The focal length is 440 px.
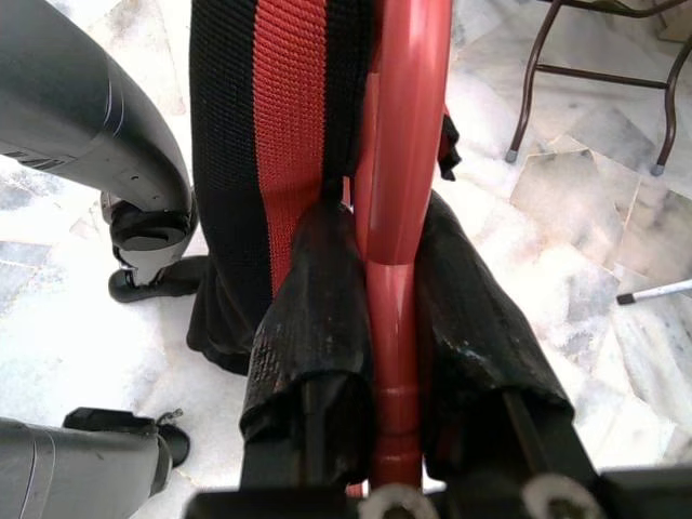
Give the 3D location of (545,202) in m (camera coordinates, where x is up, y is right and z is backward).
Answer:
(0.124, 0.488, -1.064)

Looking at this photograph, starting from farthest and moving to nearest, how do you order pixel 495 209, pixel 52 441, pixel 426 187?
pixel 495 209 → pixel 52 441 → pixel 426 187

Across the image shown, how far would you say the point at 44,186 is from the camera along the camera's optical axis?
81.3 cm

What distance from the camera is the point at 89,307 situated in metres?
0.75

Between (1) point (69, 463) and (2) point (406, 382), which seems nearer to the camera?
(2) point (406, 382)

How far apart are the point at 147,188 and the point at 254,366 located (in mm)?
364

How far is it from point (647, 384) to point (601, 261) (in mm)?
288

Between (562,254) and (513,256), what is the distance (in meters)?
0.14

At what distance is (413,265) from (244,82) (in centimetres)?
4.3

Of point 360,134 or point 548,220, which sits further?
point 548,220

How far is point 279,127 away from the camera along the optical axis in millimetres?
82

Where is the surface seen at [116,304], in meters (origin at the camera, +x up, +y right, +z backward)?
(-0.090, -0.404, -0.763)

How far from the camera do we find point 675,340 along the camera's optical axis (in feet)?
3.31

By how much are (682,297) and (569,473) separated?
127.0 cm

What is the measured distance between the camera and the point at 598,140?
3.886 ft

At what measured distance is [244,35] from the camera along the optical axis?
68mm

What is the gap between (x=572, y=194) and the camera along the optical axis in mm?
1094

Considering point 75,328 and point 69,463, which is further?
point 75,328

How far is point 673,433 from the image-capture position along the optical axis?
3.034 ft

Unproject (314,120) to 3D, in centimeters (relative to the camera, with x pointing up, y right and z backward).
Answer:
(2.5, -0.6, -8.1)

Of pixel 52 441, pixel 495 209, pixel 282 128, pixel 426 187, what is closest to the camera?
pixel 426 187

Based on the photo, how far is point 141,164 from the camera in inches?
13.52

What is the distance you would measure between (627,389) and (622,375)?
0.03m
